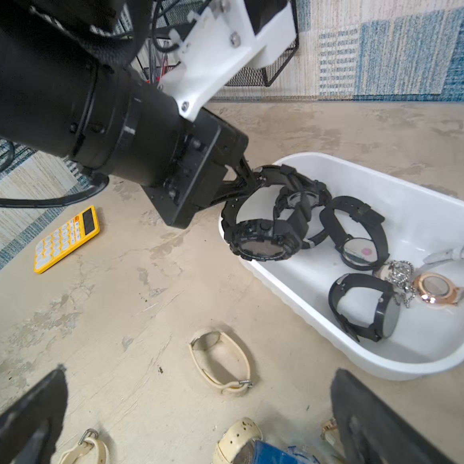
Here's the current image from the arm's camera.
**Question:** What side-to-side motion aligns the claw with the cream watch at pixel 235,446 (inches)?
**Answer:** 1.0 in to the right

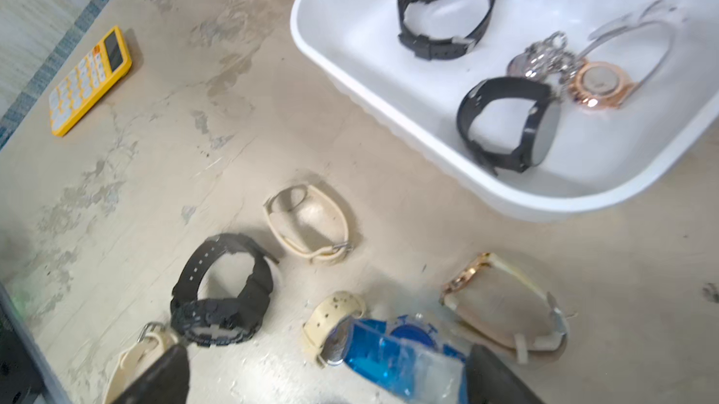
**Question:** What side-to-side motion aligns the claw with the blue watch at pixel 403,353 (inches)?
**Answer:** 1.2 in to the right

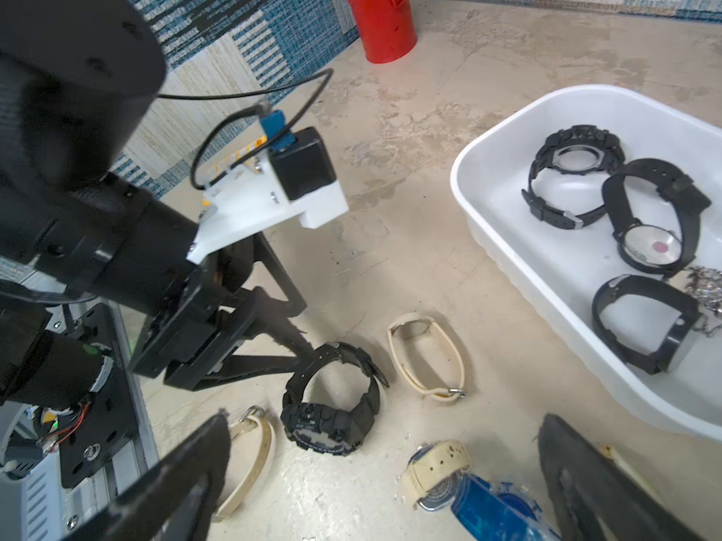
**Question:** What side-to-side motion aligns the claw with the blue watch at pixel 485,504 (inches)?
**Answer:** 1.9 in to the right

